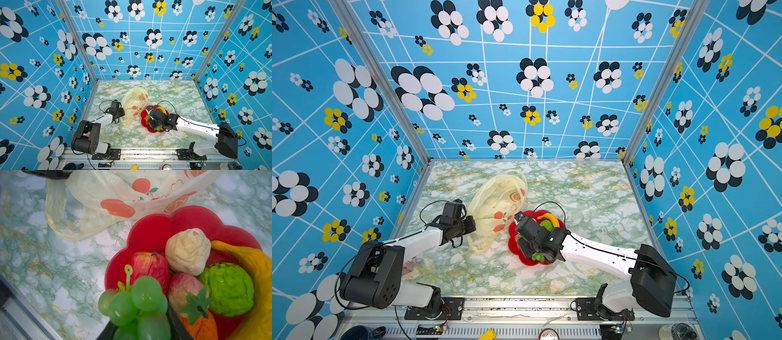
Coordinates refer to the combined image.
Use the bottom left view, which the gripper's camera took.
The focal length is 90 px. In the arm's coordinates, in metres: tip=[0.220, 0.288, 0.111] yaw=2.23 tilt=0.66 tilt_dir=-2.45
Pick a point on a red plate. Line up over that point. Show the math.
Red plate: pixel (153, 231)
Spot straight below the gripper: (142, 290)
Error right in the image ≈ 0.019 m
Error up in the image ≈ 0.102 m
Image right, in the arm's axes = (cos(yaw), sin(yaw)) = (cos(2.23), sin(2.23)) = (-0.612, 0.790)
Image up, in the arm's axes = (-sin(yaw), cos(yaw)) = (-0.790, -0.612)
Move = error right × image right + error up × image up = 0.019 × (-0.612, 0.790) + 0.102 × (-0.790, -0.612) = (-0.092, -0.047) m
New position = tip + move = (0.220, 0.288) + (-0.092, -0.047) = (0.128, 0.241) m
Distance to move = √((-0.092)² + (-0.047)²) = 0.103 m
Already lined up (within 0.02 m)? 0.103 ≥ 0.02, so no
